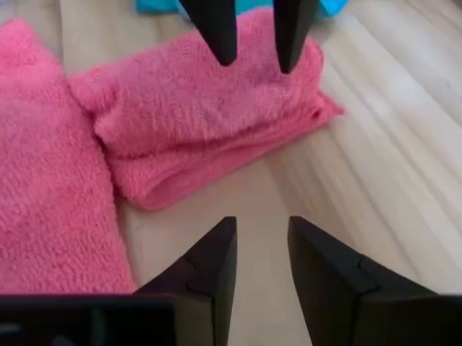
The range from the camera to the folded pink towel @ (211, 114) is 0.175 meters.
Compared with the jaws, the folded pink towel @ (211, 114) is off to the left.
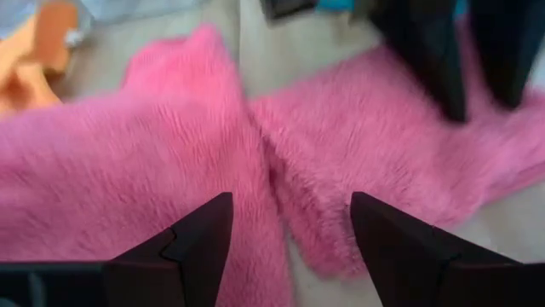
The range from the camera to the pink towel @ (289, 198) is 0.122 meters.
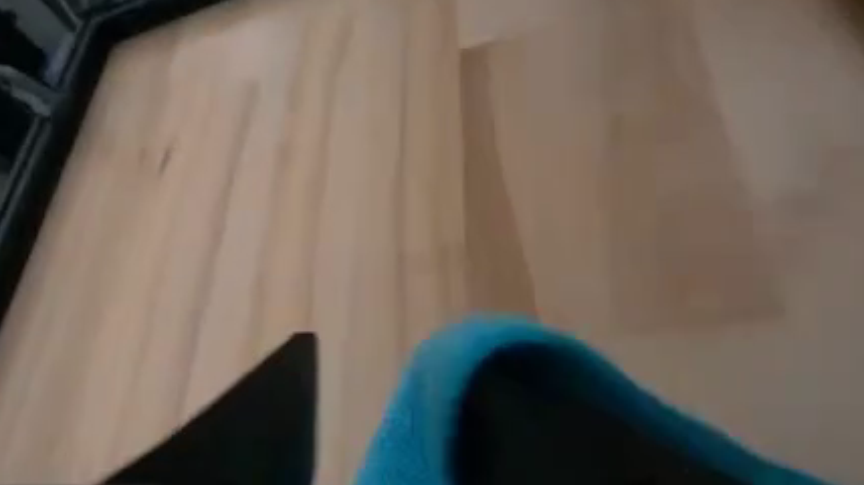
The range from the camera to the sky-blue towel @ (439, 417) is 0.105 meters.
